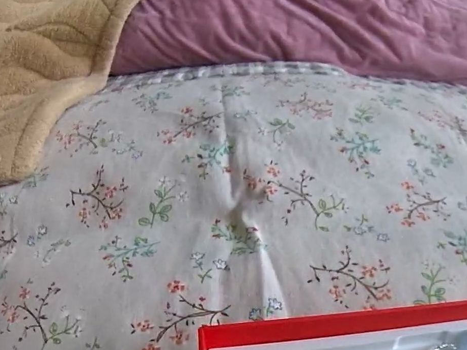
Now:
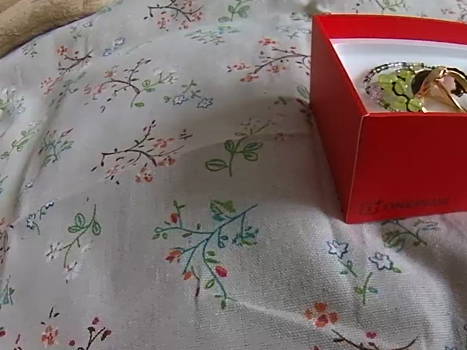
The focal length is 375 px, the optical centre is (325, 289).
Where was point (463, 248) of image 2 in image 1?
out of view
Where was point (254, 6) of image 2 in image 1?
[176, 206]
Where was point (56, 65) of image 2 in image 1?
out of view
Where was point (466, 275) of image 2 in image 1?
out of view
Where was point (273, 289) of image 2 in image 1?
out of view
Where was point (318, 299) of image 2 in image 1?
out of view
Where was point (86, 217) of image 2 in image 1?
out of view
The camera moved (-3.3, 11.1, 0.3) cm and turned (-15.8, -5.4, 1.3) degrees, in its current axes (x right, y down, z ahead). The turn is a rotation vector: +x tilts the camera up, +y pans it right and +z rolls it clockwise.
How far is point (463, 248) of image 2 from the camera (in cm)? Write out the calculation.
Match in image 1: out of view, so can't triangulate
Estimated depth ~ 15.3 cm
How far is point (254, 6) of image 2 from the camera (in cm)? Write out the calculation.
Match in image 1: (176, 206)
Lens distortion: too large to triangulate
Estimated depth ~ 25.4 cm
